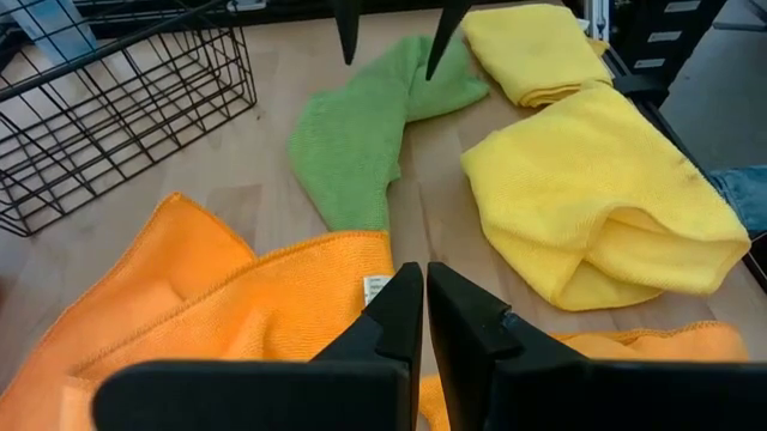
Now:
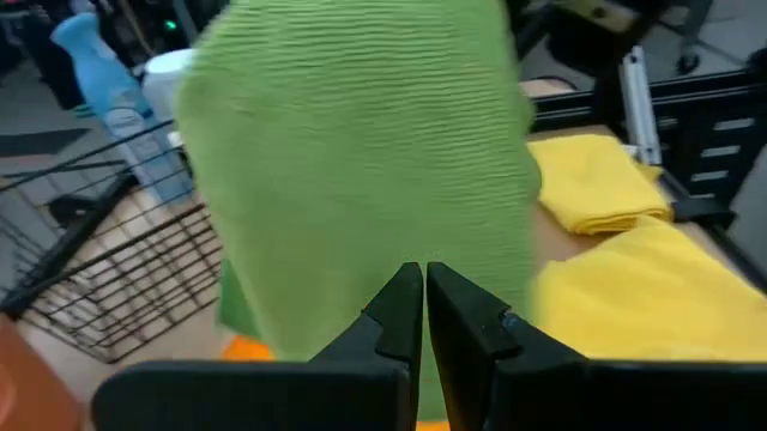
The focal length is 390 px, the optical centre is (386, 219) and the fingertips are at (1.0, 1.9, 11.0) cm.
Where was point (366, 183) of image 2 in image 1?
out of view
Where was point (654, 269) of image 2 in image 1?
[590, 130]
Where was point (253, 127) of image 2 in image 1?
out of view
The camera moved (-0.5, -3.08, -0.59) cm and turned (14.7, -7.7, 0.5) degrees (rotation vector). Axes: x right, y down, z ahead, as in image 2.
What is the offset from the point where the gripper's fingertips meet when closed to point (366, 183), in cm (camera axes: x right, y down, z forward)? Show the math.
In image 1: out of view, so can't triangulate
Estimated depth: about 12.4 cm
Right of the camera = (x - centre x) * depth / focal length = (366 - 386) * 12.4 / 390 = -0.6 cm
Down from the camera = (y - centre y) * depth / focal length = (183 - 219) * 12.4 / 390 = -1.1 cm
From the fingertips = (right, down, depth) - fingertips = (-0.6, -1.1, 12.4) - (1.0, 1.9, 11.0) = (-1.6, -3.0, 1.4) cm
Between the fingers? no
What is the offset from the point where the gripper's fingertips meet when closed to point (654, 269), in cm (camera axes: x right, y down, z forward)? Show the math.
In image 1: (590, 130)
Lens distortion: small
Without the rotation = (590, 130) rotated by (-14.7, 7.7, -0.5) degrees = (655, 226)
Parallax in y = 226 - 269 = -43 px
Pixels from centre = 226 - 219 = 7 px
Depth = (focal length * move down - pixels from centre * move ahead) / parallax = (390 * (-3.08) - 7 * (-0.59)) / (-43) = (-1201.2 - (-4.13)) / (-43) = -1197.07 / (-43) = 27.8 cm
Right of the camera: about 19.4 cm
Down from the camera: about 3.7 cm
From the fingertips = (right, down, depth) - fingertips = (19.4, 3.7, 27.8) - (1.0, 1.9, 11.0) = (18.4, 1.8, 16.8) cm
Between the fingers? no
